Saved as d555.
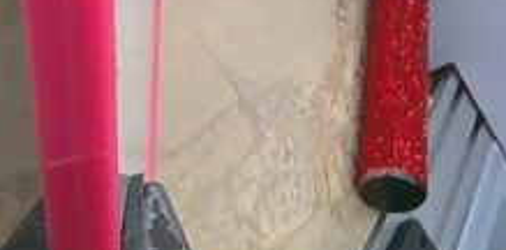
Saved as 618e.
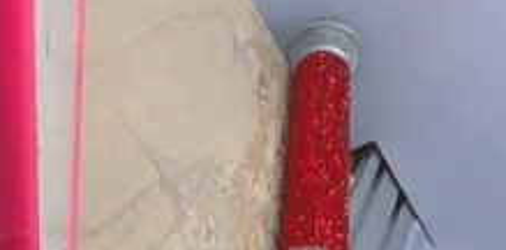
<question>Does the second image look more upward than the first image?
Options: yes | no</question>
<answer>yes</answer>
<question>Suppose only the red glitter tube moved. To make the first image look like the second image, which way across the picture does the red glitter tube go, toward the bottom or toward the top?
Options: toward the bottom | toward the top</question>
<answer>toward the bottom</answer>
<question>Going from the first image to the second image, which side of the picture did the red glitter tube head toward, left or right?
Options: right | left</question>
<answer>left</answer>
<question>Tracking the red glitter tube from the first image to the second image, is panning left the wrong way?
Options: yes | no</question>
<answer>no</answer>
